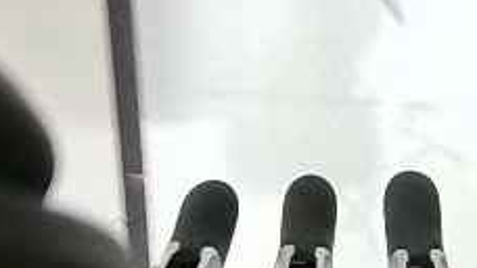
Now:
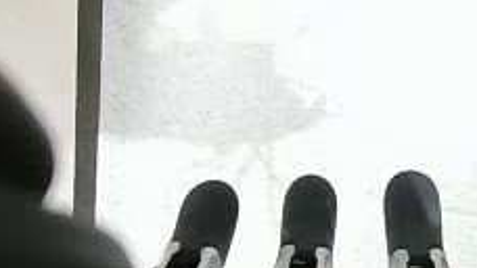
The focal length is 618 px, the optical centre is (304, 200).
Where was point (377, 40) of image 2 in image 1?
out of view
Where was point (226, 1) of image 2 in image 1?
out of view
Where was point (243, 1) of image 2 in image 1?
out of view
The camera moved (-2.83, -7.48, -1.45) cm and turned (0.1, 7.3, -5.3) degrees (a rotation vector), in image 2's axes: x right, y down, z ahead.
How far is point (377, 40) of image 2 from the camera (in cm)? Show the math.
Same point in image 1: out of view, so can't triangulate
Estimated depth ~ 54.5 cm
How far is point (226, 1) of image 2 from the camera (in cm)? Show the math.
Same point in image 1: out of view, so can't triangulate
Estimated depth ~ 54.3 cm
